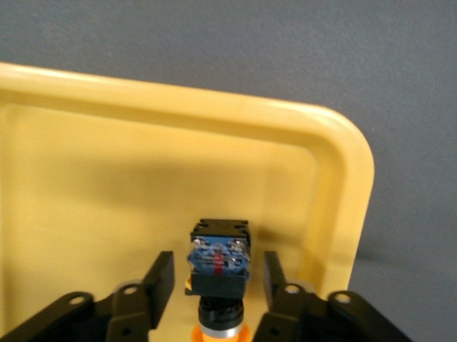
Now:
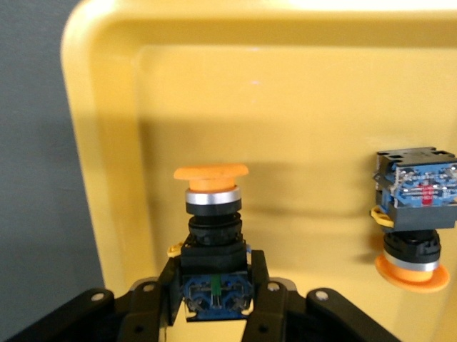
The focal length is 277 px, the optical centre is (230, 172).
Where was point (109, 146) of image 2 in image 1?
out of view
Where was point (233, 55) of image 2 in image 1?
[81, 121]
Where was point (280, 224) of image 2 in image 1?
[119, 275]
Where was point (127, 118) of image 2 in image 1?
out of view
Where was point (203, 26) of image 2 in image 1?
[43, 97]
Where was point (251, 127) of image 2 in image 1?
[95, 183]
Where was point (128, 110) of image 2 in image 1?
out of view
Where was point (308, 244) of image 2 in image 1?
hidden
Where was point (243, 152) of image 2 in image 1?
[88, 203]
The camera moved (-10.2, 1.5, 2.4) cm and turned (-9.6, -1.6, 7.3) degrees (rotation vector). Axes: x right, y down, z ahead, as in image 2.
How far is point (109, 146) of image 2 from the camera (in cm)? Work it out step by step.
Match in image 1: out of view, so can't triangulate
Depth by eye ≈ 15.7 cm
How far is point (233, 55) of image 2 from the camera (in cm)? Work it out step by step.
Match in image 1: (81, 121)
Lens distortion: small
With the camera's turn undone = (81, 121) rotated by (9.6, 1.6, -7.3) degrees = (77, 92)
Parallax in x = 77 - 233 = -156 px
Pixels from centre = 77 - 230 = -153 px
Depth = (focal length · move right - pixels from centre · move ahead) / parallax = (277 · (-10.2) - (-153) · 2.4) / (-156) = (-2825.4 - (-367.2)) / (-156) = -2458.2 / (-156) = 15.8 cm
